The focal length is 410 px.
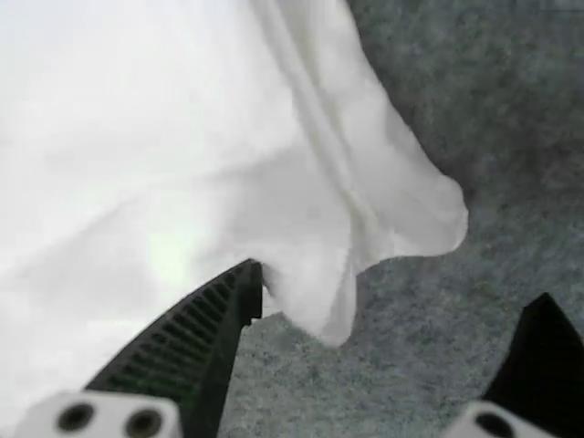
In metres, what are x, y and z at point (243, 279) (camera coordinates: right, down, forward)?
(-0.013, 0.019, 0.118)

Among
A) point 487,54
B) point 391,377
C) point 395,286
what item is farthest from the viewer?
point 391,377

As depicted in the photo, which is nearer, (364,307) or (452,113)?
(452,113)

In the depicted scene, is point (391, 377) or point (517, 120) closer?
point (517, 120)

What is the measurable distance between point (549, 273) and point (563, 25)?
8.5 cm

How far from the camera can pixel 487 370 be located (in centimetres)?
17.7

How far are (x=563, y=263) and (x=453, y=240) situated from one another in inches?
1.66

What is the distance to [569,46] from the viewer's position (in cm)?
10.9

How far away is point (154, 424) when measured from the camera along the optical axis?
0.239 feet

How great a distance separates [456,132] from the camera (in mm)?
121

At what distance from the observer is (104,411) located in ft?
0.237

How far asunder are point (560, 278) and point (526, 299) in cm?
1.4

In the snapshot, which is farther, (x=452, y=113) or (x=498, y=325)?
(x=498, y=325)

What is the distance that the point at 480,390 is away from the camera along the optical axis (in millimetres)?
184

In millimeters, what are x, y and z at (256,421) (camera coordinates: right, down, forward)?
(-14, 98, 198)

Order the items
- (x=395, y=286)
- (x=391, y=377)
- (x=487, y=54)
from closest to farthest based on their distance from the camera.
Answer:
(x=487, y=54), (x=395, y=286), (x=391, y=377)

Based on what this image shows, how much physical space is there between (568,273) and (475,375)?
0.197ft

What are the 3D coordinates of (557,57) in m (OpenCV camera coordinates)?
(0.072, -0.042, 0.110)

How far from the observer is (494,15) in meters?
0.105

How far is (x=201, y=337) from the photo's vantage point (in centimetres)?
9.6

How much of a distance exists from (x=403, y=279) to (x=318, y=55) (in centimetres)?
8.4

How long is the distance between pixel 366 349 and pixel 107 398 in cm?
11.7

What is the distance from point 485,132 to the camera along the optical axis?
0.397 feet
